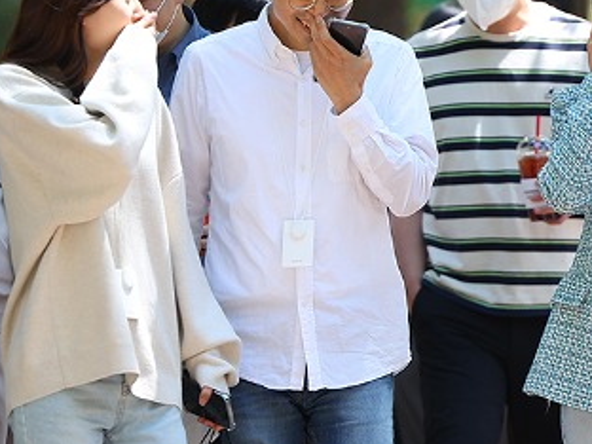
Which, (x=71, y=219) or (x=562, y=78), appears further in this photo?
(x=562, y=78)

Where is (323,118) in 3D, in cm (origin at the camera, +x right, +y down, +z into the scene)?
(7, -26, 1102)

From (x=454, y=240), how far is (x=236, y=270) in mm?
1853

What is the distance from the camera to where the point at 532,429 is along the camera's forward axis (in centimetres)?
1271

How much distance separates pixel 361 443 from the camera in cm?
1088

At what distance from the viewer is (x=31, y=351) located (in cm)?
1001

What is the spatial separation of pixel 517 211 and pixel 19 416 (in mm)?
2804

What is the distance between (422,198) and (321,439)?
649 mm

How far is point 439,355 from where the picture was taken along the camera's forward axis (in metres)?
12.7

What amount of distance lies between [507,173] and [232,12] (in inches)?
60.8

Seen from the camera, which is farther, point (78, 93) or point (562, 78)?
point (562, 78)

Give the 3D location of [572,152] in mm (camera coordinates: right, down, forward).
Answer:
(681, -171, 10963)

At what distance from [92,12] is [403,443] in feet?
18.2

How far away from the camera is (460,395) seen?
12490 mm

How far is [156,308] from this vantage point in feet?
33.7

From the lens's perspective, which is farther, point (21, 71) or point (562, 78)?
point (562, 78)

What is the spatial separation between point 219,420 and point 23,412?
24.1 inches

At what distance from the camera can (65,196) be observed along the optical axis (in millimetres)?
9932

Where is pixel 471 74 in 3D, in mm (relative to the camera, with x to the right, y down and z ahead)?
(507, -425, 12837)

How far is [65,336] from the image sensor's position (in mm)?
9986

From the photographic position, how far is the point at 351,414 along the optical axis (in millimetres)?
10908
